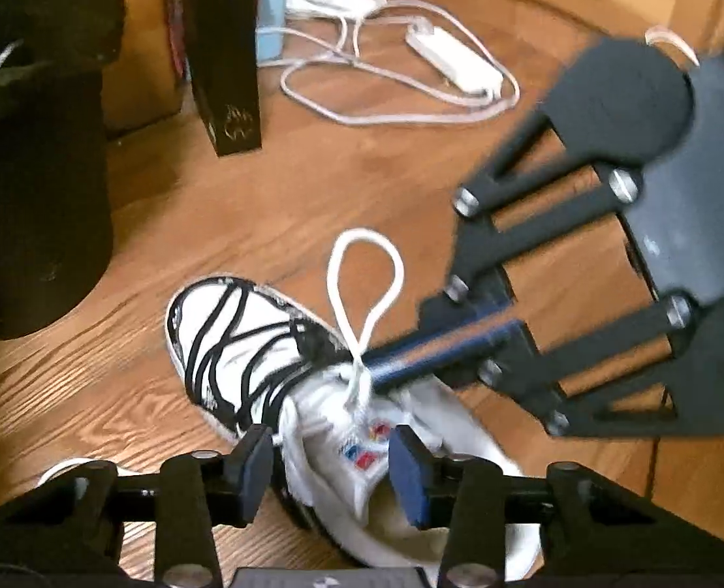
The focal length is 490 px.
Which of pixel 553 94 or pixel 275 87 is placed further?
pixel 275 87

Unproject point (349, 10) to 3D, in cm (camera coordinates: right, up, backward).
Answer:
(-1.5, 51.3, -78.0)

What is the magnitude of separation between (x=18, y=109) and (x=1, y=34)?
0.163 feet

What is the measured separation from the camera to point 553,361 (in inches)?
5.33

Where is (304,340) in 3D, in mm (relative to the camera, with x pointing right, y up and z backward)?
(-32, -26, -270)

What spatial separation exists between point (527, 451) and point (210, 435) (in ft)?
0.72

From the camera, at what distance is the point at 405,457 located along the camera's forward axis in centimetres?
12.6

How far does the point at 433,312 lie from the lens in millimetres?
161

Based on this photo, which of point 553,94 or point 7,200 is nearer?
point 553,94

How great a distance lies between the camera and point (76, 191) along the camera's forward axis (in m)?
0.30

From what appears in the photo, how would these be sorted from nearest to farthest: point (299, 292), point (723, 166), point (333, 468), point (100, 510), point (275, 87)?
point (100, 510)
point (723, 166)
point (333, 468)
point (299, 292)
point (275, 87)

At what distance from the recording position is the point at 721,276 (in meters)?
0.11

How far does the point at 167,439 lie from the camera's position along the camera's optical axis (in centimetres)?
30.0

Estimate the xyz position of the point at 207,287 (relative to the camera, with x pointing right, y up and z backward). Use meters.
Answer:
(-0.102, 0.005, -0.313)

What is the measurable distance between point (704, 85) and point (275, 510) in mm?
299

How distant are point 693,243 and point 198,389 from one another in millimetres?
255

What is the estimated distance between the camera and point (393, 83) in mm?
645

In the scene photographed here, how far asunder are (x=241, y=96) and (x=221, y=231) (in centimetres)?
14.5

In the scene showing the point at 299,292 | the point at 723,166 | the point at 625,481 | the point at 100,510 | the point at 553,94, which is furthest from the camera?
the point at 299,292

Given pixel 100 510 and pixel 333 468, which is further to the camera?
pixel 333 468

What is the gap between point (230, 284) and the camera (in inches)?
12.39

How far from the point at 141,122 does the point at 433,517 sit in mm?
573

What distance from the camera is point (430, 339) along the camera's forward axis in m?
0.16
